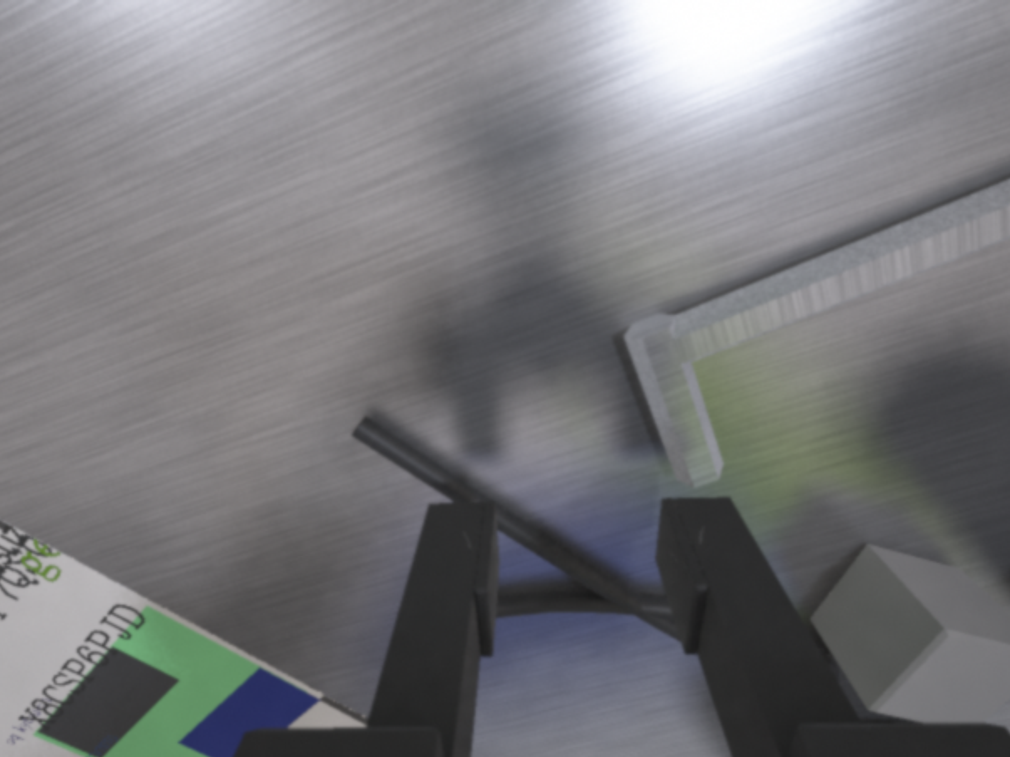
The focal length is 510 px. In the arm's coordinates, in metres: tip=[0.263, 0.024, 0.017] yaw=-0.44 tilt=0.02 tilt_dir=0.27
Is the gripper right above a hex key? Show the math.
Hex key: pixel (809, 293)
Spot straight below the gripper: (568, 474)
Gap right in the picture ~ 0.040 m
Gap up in the picture ~ 0.040 m
Picture right, in the arm's axes = (cos(yaw), sin(yaw)) = (cos(-0.44), sin(-0.44)) = (0.905, -0.426)
Picture up, in the arm's axes = (-sin(yaw), cos(yaw)) = (0.426, 0.905)
Move = gap right * picture right + gap up * picture up = 0.040 * (0.905, -0.426) + 0.040 * (0.426, 0.905) = (0.053, 0.019) m
Goal = tip + move = (0.263, 0.024) + (0.053, 0.019) = (0.316, 0.043) m
Distance to move = sqrt(0.053**2 + 0.019**2) = 0.056 m
Lined up (within 0.02 m)? 0.056 >= 0.02, so no
